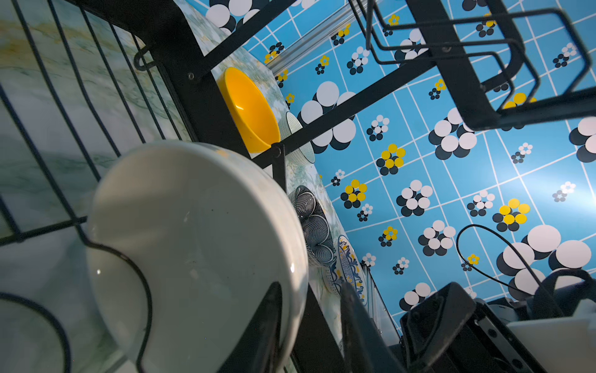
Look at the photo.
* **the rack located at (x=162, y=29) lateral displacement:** Left by 0.138 metres.
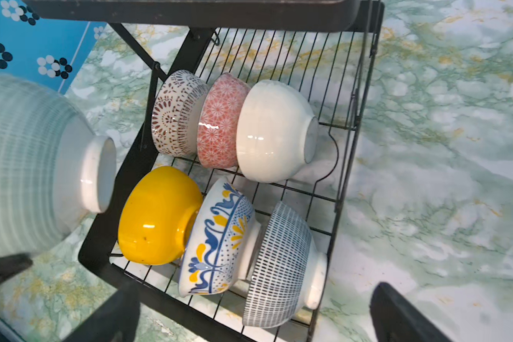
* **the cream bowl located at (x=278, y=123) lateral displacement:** Right by 0.030 metres.
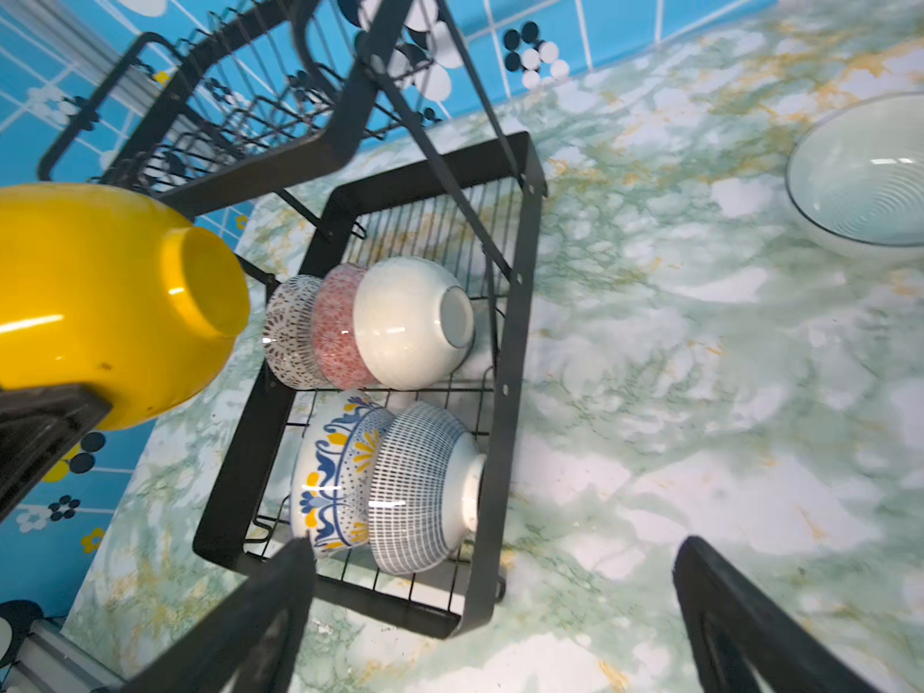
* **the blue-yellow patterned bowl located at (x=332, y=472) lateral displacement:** Left by 0.105 metres.
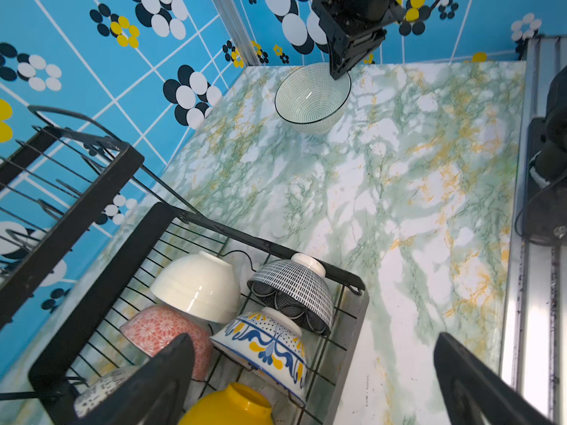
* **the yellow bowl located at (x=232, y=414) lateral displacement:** Left by 0.071 metres.
